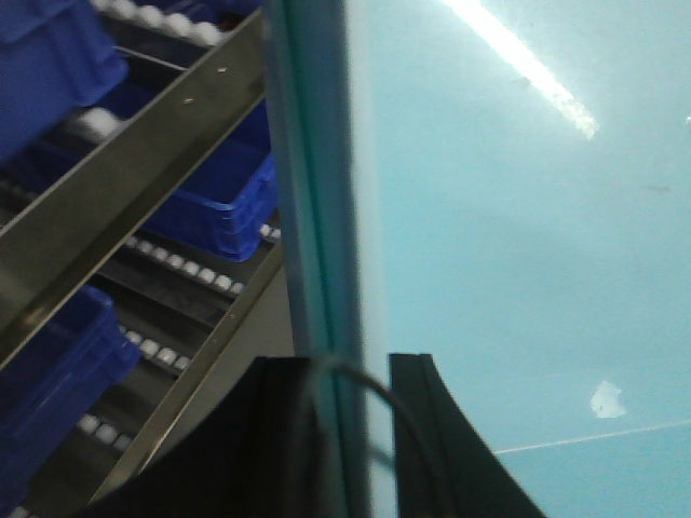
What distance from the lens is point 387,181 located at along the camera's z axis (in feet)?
0.624

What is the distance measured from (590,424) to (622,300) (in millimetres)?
54

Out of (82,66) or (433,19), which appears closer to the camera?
(433,19)

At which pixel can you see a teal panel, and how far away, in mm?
[518,215], 202 mm

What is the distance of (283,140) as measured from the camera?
128mm

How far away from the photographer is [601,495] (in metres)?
0.214

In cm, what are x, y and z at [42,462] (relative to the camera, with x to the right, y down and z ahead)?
(-42.2, 33.1, 78.3)

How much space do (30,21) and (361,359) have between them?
431 mm

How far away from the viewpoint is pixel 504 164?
0.646 ft

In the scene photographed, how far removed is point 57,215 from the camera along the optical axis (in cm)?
40.7

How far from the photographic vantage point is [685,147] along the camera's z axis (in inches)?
8.22

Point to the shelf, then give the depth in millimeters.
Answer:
[118, 185], 459 millimeters

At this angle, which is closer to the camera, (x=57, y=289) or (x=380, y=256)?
(x=380, y=256)

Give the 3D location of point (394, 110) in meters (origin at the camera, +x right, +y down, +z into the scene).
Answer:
(0.021, -0.043, 0.185)

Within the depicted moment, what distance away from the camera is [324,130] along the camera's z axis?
0.370ft

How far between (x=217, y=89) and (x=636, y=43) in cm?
40.6

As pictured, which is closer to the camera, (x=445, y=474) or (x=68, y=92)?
(x=445, y=474)

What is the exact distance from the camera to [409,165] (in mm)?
191

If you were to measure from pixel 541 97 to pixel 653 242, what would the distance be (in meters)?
0.076
